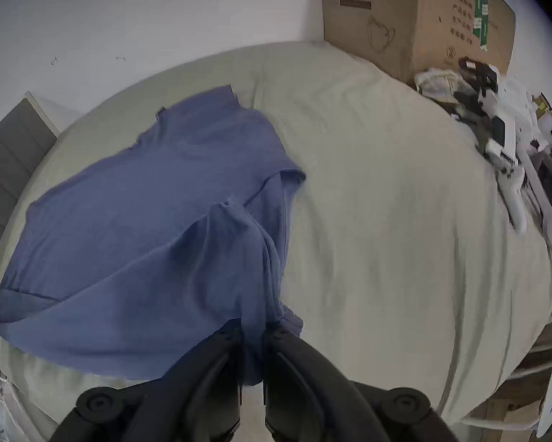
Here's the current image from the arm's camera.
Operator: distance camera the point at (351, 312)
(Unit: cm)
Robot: around 14.5 centimeters
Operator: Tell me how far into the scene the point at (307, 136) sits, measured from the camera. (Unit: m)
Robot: around 0.263 meters
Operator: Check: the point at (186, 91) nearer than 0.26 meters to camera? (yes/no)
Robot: no
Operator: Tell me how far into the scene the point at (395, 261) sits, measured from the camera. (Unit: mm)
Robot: around 166 millimeters
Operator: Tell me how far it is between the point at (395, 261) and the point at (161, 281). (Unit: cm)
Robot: around 21.8 centimeters
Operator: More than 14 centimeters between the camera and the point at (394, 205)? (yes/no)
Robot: yes
